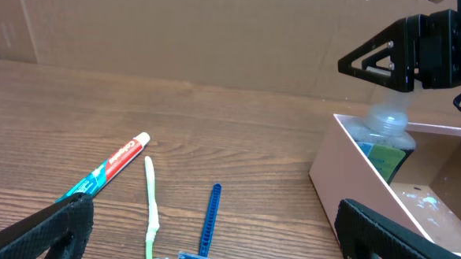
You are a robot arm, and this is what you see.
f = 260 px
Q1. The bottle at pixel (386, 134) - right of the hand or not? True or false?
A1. True.

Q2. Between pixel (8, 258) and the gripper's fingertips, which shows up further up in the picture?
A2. The gripper's fingertips.

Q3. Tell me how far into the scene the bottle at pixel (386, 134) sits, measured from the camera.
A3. 11.1 in.

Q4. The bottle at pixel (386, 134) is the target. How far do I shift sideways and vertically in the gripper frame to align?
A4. Right 7.6 in, then down 2.7 in.

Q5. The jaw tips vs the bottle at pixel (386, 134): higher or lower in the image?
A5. Lower.

